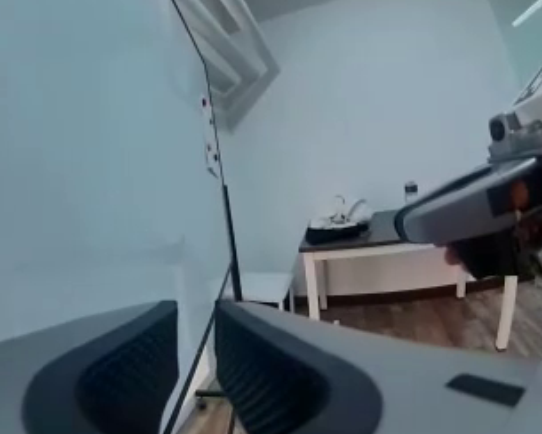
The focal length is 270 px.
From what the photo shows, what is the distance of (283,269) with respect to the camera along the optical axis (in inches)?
90.36

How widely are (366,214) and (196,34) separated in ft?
5.09

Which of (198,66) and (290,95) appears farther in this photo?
(290,95)

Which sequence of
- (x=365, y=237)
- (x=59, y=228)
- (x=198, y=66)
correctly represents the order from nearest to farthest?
(x=59, y=228) < (x=198, y=66) < (x=365, y=237)

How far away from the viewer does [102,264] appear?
213 millimetres

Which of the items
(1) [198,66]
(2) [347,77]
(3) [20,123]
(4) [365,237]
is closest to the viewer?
(3) [20,123]

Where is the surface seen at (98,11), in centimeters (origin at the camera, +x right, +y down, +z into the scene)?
(-18.8, -24.0, 21.0)

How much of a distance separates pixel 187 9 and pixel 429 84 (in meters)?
1.81

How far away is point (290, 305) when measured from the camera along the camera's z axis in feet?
7.05

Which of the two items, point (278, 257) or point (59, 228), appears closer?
point (59, 228)

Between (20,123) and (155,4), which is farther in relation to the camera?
(155,4)

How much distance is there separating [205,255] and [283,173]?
62.88 inches

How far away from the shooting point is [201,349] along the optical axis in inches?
21.25

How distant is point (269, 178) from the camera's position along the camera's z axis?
220.8cm

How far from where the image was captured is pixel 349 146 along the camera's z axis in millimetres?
2054

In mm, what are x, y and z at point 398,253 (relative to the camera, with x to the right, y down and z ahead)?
(1011, 298, 2169)

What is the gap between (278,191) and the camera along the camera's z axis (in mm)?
2208

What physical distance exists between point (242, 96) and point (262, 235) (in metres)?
1.19

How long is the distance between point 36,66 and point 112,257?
0.618 feet

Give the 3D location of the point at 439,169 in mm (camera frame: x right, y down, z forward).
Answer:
(1275, -308, 1957)

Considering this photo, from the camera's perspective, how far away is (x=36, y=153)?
0.13m

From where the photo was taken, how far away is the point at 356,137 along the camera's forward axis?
2035 millimetres

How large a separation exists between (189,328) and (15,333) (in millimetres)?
387
